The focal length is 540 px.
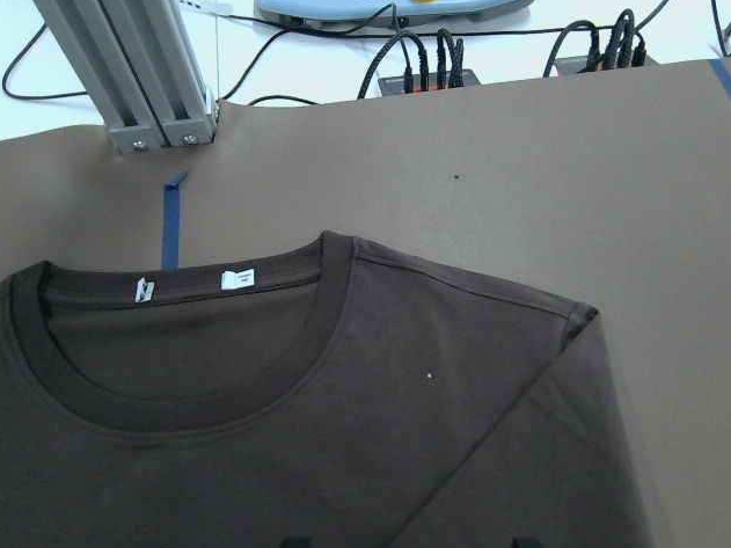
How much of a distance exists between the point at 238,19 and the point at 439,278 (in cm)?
43.5

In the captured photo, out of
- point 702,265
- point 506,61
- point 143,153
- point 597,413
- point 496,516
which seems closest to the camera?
point 496,516

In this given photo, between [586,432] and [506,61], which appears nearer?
[586,432]

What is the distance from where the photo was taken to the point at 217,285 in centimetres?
31.7

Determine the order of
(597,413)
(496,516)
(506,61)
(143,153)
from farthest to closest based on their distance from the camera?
(506,61), (143,153), (597,413), (496,516)

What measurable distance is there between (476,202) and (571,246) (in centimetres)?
6.4

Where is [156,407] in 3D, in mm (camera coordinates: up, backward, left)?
(-70, -283, 110)

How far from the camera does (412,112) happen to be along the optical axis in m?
0.382

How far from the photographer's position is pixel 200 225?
33.7cm

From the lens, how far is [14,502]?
26.0 cm

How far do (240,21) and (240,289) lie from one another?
1.318 ft

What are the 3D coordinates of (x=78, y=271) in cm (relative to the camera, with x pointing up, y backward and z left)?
(0.1, -32.2, 17.3)

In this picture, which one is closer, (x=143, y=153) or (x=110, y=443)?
(x=110, y=443)

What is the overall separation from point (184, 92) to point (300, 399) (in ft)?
0.642

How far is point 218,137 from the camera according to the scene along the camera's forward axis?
1.210ft

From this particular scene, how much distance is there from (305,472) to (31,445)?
0.141 metres

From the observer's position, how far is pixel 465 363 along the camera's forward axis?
0.295 meters

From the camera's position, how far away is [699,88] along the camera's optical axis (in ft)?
1.285

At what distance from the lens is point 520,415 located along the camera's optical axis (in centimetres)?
28.1

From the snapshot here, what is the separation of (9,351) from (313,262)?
17.6 centimetres

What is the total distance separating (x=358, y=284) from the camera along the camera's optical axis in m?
0.317

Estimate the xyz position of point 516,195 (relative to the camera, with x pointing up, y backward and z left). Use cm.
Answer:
(5.1, -34.8, -9.8)

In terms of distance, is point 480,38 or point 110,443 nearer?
point 110,443
